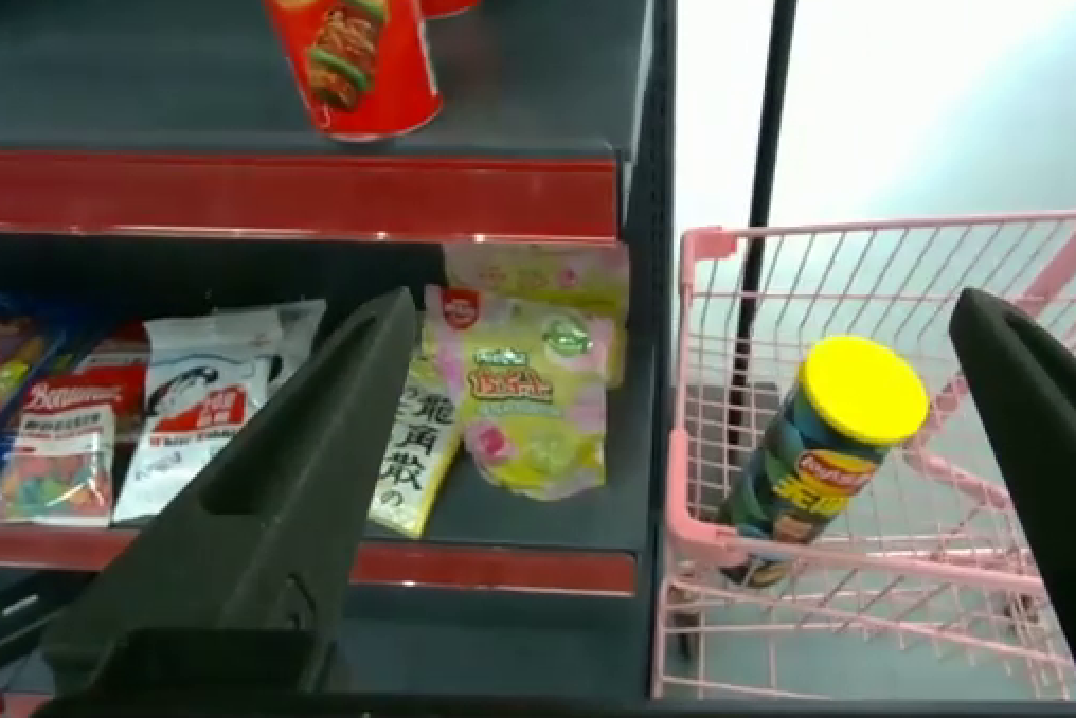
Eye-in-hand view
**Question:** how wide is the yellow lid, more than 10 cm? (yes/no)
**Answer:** No.

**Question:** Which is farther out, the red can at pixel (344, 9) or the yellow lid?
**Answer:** yellow lid

